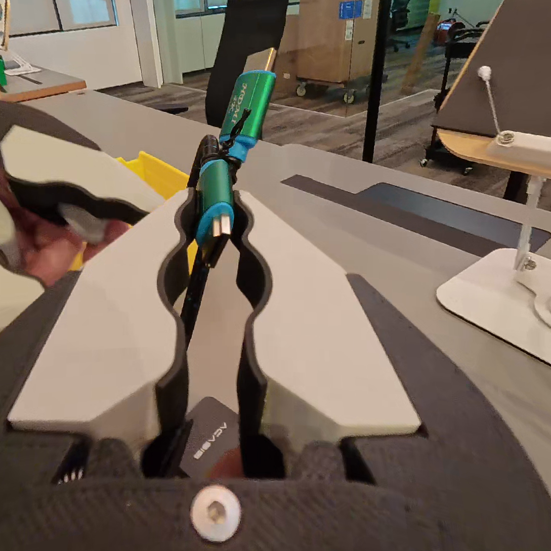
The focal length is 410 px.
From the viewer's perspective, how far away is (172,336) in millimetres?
78

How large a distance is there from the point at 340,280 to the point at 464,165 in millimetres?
2676

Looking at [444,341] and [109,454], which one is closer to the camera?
[109,454]

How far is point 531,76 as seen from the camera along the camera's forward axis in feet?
1.272

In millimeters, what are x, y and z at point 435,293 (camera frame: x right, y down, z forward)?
(172, 15, 489)

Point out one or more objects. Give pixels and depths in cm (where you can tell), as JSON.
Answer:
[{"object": "yellow bin", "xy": [149, 169]}, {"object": "green HDMI plug", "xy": [214, 195], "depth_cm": 11.9}]

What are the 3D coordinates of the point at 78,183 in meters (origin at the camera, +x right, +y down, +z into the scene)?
(-0.083, -0.039, 0.159)

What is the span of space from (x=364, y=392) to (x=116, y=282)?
0.055 meters

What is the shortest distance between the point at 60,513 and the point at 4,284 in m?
0.114

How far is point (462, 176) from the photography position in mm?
2455

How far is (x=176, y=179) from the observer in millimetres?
527

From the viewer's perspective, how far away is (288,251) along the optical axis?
0.104m

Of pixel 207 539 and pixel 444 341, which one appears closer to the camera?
pixel 207 539

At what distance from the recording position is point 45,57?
4165mm

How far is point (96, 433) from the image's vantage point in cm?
6.2

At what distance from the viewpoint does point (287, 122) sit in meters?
3.475
